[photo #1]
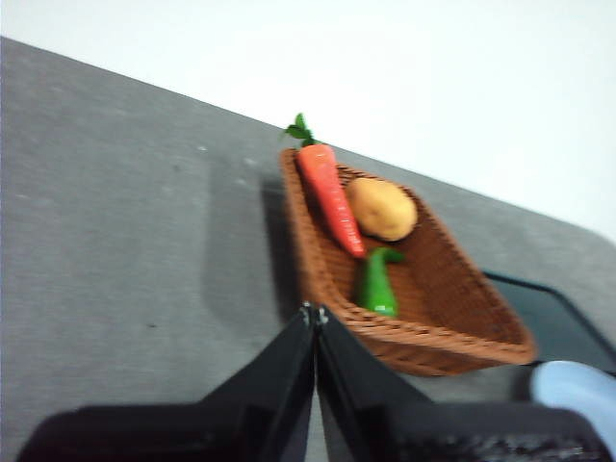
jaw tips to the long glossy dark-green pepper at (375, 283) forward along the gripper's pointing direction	21.7 centimeters.
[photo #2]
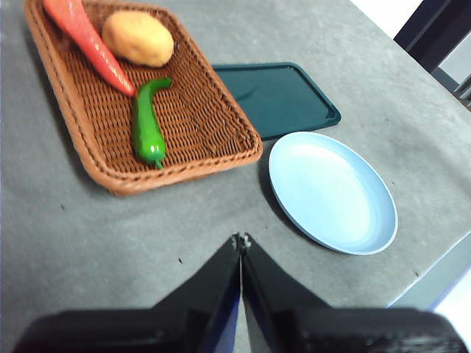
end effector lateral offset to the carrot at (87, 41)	Left by 17.8 centimeters.
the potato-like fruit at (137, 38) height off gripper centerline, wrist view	Up by 8.7 centimeters.
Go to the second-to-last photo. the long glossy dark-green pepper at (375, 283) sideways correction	Right by 5.1 centimeters.
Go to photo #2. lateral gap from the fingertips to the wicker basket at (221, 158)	Left by 2.1 centimeters.
